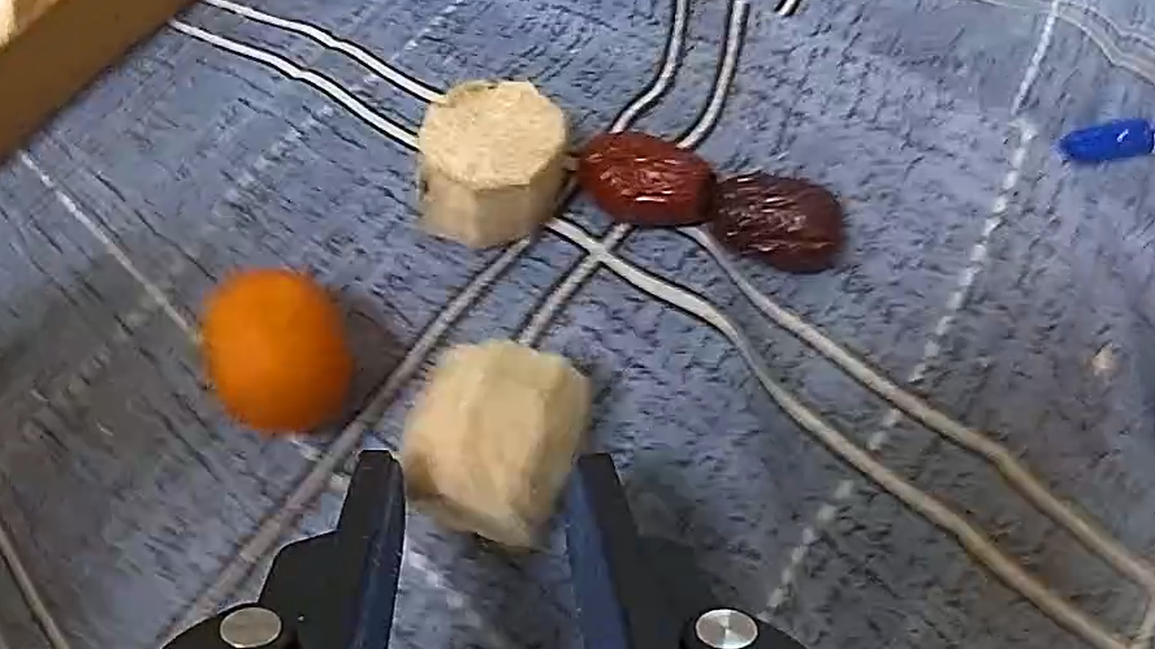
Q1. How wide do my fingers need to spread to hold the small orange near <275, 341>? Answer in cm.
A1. approximately 2.6 cm

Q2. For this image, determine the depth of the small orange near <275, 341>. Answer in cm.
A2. approximately 13.8 cm

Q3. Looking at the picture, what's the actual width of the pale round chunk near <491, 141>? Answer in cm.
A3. approximately 3.0 cm

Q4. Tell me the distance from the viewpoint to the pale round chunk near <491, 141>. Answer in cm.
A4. approximately 16.3 cm

